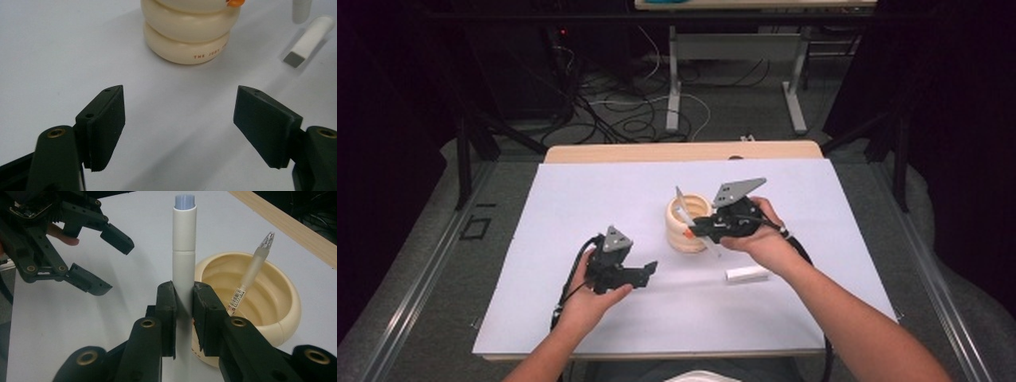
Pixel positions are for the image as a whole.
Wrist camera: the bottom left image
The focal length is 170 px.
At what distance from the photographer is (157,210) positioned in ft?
1.302

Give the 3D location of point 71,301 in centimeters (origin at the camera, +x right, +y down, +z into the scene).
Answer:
(-14.3, 2.2, 25.4)

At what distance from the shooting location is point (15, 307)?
24.8 centimetres

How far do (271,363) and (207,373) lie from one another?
0.170m

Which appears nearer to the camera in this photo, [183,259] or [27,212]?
[183,259]

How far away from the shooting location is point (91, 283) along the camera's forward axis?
0.167 meters

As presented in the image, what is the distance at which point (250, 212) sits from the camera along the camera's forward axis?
0.395 metres

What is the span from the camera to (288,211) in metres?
1.309

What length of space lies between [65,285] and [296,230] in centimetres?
48.4

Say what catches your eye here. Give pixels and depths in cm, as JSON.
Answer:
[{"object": "white cylindrical plastic marker", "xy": [184, 259], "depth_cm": 8.1}, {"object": "cream ribbed round holder", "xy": [274, 301], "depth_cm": 17.5}]

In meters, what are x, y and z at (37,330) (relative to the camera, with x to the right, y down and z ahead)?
(-0.173, 0.059, 0.228)

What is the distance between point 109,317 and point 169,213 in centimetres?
26.8

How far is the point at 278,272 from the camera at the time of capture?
0.161 metres

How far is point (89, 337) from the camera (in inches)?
8.77

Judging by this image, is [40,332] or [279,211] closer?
[40,332]

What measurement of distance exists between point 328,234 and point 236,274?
164.2cm

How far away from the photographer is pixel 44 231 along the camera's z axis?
6.78 inches

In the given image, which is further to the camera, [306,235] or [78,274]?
[306,235]
